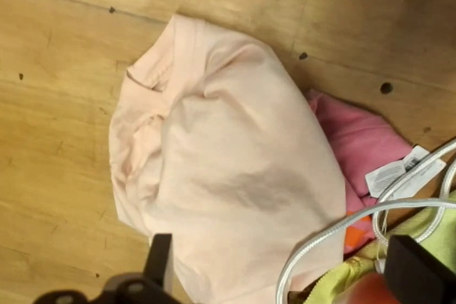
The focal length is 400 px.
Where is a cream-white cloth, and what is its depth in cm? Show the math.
Position in the image: (229, 180)
Opposite edges: (112, 117), (327, 224)
Size in the image = sqrt((327 - 112)^2 + (224 - 117)^2) = 240 px
True size ≈ 20.0 cm
Distance = focal length * true size / size in the image = 400 * 20.0 / 240 = 33.3 cm
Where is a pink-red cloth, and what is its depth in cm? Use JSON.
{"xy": [367, 145], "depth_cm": 32.4}
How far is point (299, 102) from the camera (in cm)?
29.1
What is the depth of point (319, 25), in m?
0.302
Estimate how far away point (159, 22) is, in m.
0.325
